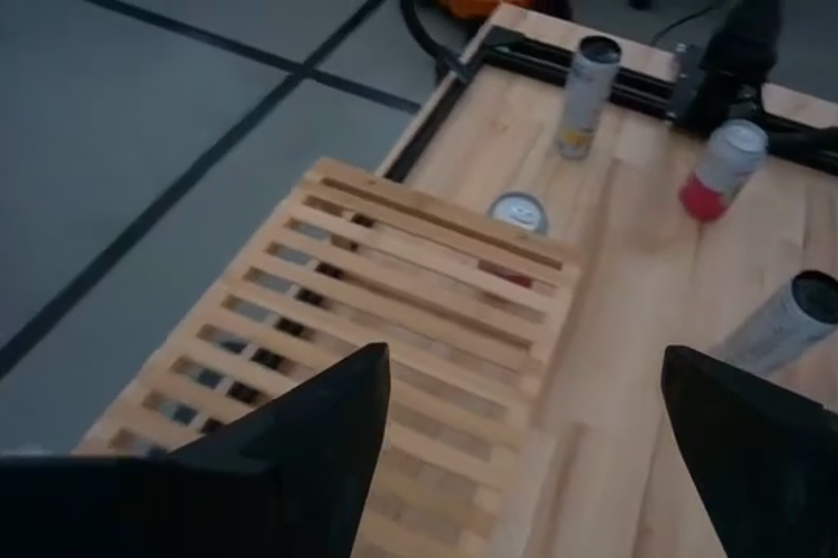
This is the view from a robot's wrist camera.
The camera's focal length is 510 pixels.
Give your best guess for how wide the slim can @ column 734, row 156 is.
About 2.5 inches

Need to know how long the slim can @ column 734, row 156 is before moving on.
About 5.2 inches

